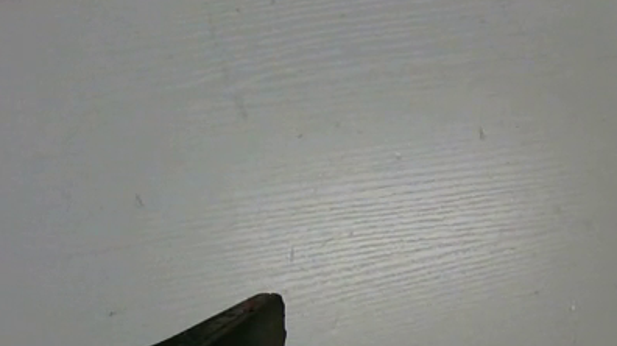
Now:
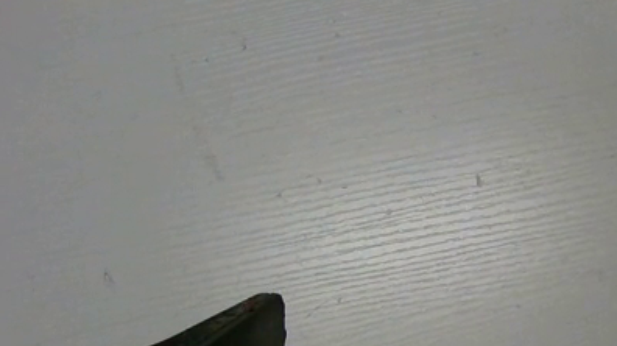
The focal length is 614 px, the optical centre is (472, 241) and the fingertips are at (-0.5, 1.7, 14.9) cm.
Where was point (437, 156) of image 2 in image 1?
[445, 115]
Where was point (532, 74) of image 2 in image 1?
[532, 45]
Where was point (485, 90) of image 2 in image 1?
[490, 57]
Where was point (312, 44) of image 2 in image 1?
[335, 2]
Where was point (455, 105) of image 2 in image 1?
[463, 69]
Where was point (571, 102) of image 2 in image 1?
[567, 72]
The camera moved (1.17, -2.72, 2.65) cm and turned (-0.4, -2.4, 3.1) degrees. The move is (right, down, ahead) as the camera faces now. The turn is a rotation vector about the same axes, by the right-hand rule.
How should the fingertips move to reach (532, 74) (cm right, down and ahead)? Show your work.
Same point in image 1: (532, 45)
Lens distortion: small
Without the rotation = (532, 45) rotated by (0.4, 2.4, -3.1) degrees = (547, 36)
Parallax in y = 36 - 74 = -38 px
Pixels from centre = 36 - 241 = -205 px
Depth = (focal length * move down - pixels from centre * move ahead) / parallax = (614 * (-2.72) - (-205) * 2.65) / (-38) = (-1670.08 - (-543.25)) / (-38) = -1126.83 / (-38) = 29.7 cm
Right of the camera = (x - centre x) * depth / focal length = (532 - 472) * 29.7 / 614 = 2.9 cm
Down from the camera = (y - centre y) * depth / focal length = (74 - 241) * 29.7 / 614 = -8.1 cm
From the fingertips = (right, down, depth) - fingertips = (2.9, -8.1, 29.7) - (-0.5, 1.7, 14.9) = (3.4, -9.8, 14.8) cm
Between the fingers? no
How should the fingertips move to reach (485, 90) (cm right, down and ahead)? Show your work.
Same point in image 1: (490, 57)
Lens distortion: small
Without the rotation = (490, 57) rotated by (0.4, 2.4, -3.1) degrees = (506, 51)
Parallax in y = 51 - 90 = -39 px
Pixels from centre = 51 - 241 = -190 px
Depth = (focal length * move down - pixels from centre * move ahead) / parallax = (614 * (-2.72) - (-190) * 2.65) / (-39) = (-1670.08 - (-503.5)) / (-39) = -1166.58 / (-39) = 29.9 cm
Right of the camera = (x - centre x) * depth / focal length = (485 - 472) * 29.9 / 614 = 0.6 cm
Down from the camera = (y - centre y) * depth / focal length = (90 - 241) * 29.9 / 614 = -7.4 cm
From the fingertips = (right, down, depth) - fingertips = (0.6, -7.4, 29.9) - (-0.5, 1.7, 14.9) = (1.1, -9.1, 15.0) cm
Between the fingers? no
